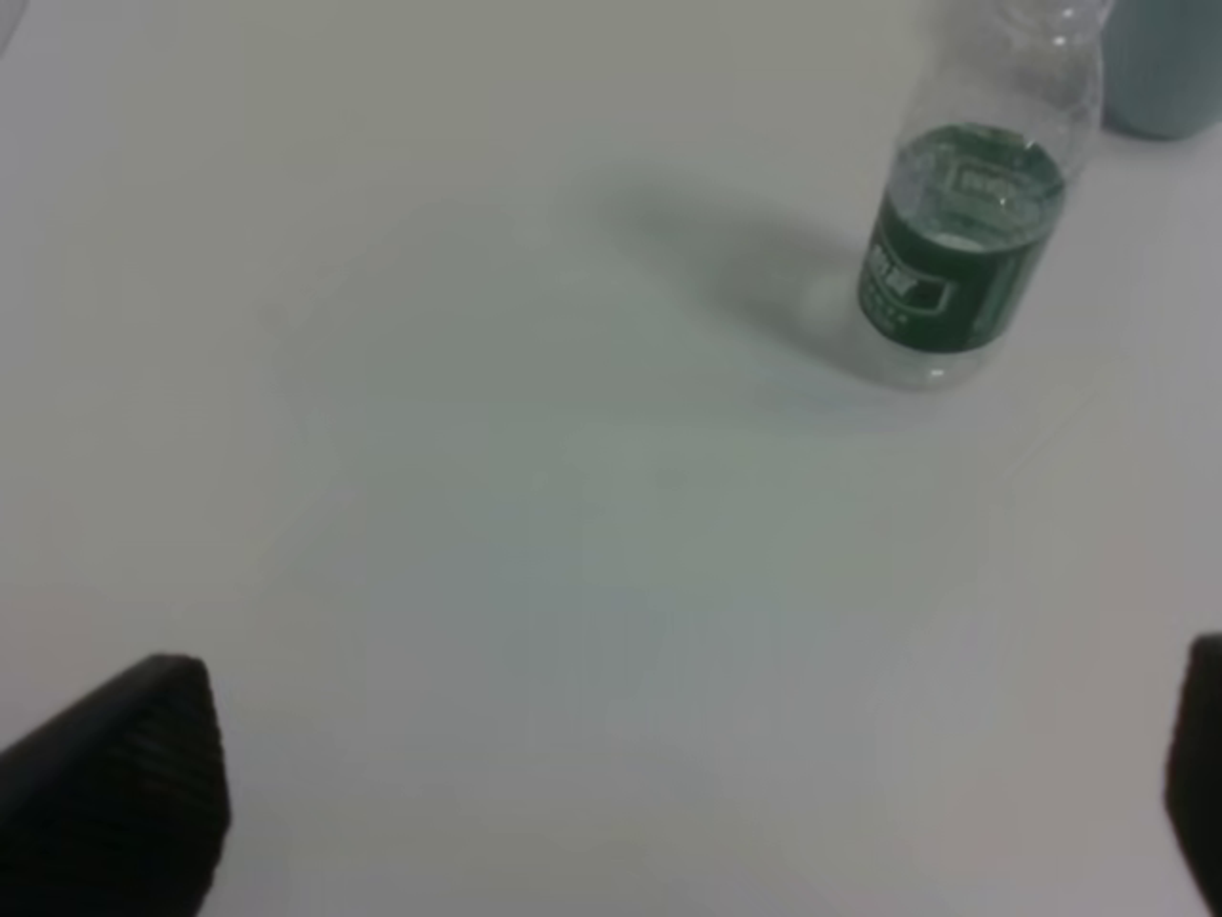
(1) Give your best guess for how wide the dark green label is. [millimetres] Roughly is fine. Leave out the unit.
Solution: 50
(2) the teal cup or the bottle at (1007, 106) nearer to camera
Solution: bottle
